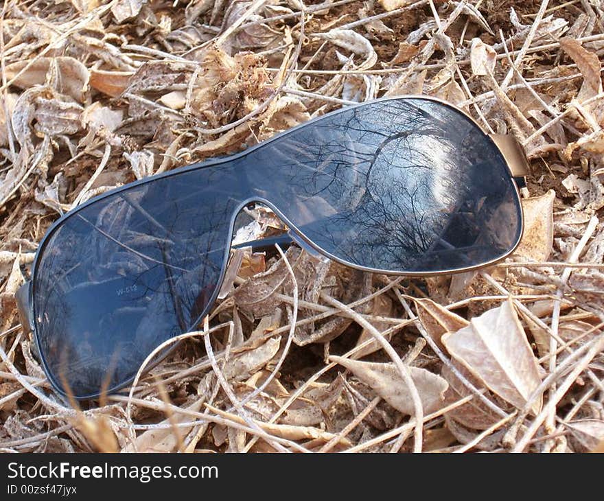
larger object among the pale tan leaf located at column 281, row 427 and the metal frame? Tell me briefly. The metal frame, in real size.
Give the depth of the dried leaf located at column 397, row 385 relative to the camera. Tell me briefly. Maybe 25.8 cm.
